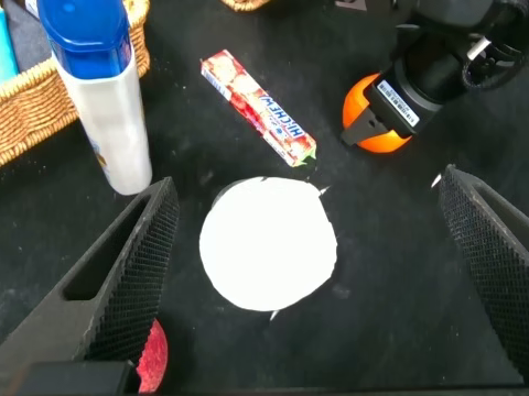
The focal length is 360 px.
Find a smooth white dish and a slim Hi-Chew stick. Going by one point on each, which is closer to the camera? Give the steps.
Smooth white dish: pixel (268, 242), depth ≈ 26.9 cm
Slim Hi-Chew stick: pixel (259, 108), depth ≈ 32.0 cm
Comparison: 26.9 < 32.0
Closer: smooth white dish
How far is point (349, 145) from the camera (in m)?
0.354
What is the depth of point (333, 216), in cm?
32.3
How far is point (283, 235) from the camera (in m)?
0.271
